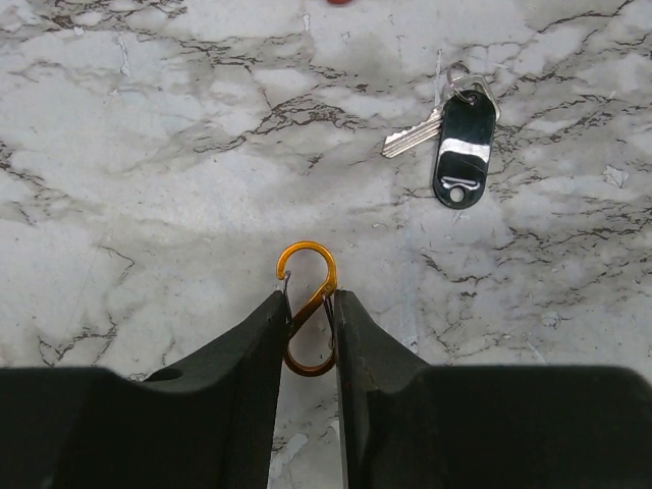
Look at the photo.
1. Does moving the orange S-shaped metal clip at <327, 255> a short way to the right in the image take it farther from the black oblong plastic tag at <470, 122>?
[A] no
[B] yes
[A] no
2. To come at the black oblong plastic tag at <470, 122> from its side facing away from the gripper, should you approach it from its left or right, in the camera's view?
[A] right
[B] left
[A] right
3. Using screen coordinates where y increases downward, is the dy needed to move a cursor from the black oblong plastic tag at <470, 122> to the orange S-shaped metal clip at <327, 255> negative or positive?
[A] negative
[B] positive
[B] positive
